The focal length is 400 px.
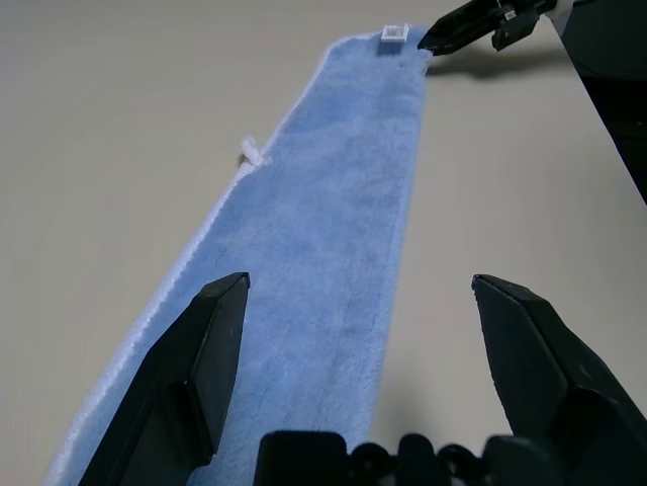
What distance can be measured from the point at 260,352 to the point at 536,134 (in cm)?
28.3

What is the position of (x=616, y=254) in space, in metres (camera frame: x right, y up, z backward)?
(0.173, -0.005, -0.234)

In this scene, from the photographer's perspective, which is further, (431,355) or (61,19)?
(61,19)

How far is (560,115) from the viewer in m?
0.345

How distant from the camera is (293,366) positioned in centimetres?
18.4

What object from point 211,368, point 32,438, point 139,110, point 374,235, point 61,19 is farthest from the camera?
point 61,19

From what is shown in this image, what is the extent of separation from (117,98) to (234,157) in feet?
0.520

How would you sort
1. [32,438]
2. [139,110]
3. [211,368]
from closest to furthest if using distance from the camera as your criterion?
[211,368], [32,438], [139,110]

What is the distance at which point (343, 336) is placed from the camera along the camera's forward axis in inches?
7.71

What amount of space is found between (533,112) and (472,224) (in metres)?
0.167

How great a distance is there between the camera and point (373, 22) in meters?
0.498

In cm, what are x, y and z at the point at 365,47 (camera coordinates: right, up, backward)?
(4.5, 21.1, -42.0)

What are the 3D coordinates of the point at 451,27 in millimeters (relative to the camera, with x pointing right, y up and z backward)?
(123, 210, -381)

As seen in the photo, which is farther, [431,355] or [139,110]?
[139,110]

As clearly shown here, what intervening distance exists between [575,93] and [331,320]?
1.124 feet

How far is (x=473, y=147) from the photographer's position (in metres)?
0.311

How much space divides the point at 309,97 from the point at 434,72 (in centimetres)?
13.8

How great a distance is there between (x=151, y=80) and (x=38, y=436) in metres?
0.340

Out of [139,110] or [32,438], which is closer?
[32,438]

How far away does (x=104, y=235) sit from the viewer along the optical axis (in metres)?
0.245

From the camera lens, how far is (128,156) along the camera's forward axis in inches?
11.96

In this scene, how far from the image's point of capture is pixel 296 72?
0.401 meters

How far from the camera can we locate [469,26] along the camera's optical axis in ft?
1.223
